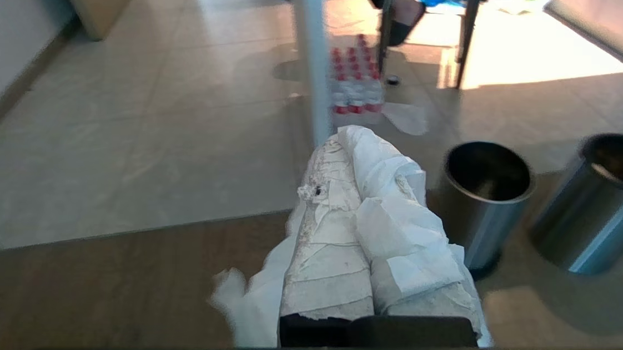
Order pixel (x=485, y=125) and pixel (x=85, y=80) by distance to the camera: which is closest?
Pixel (x=485, y=125).
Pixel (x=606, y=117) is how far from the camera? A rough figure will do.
134 centimetres.
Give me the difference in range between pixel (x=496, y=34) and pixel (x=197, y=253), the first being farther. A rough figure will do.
84 centimetres.
